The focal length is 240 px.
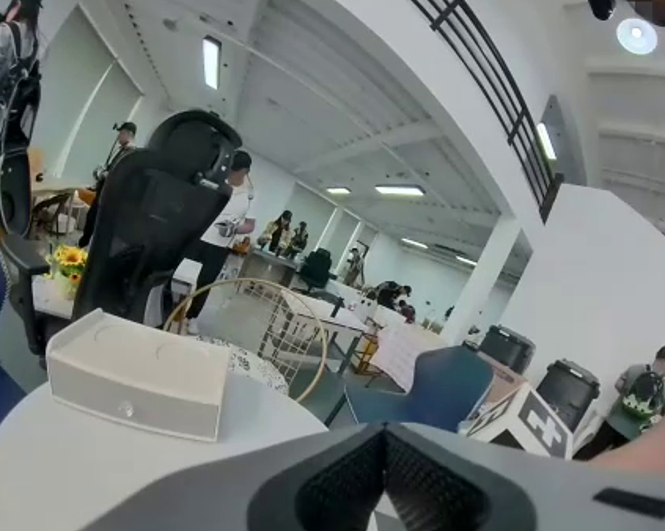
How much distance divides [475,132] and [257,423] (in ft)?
8.019

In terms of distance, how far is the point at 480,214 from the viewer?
333.8 cm

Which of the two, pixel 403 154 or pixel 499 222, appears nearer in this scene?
pixel 499 222

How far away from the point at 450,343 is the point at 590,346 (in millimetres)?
1864

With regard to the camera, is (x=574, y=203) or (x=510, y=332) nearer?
(x=510, y=332)

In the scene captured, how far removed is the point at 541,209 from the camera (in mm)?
2825

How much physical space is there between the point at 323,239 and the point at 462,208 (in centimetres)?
308.8

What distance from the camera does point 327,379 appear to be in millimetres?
1905

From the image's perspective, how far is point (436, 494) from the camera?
2.05 inches

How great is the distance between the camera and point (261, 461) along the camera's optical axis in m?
0.065

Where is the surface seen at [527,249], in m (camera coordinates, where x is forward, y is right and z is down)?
(2.841, 2.881, -0.366)

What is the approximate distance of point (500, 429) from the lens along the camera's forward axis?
0.097 m

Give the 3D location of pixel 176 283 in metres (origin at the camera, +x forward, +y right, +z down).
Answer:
(1.313, -0.906, 0.077)

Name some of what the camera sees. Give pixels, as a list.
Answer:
- table (54, 457)

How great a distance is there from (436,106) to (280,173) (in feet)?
13.589

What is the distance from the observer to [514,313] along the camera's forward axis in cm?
263.1

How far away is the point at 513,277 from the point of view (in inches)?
153.26

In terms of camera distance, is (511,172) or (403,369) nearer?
(403,369)
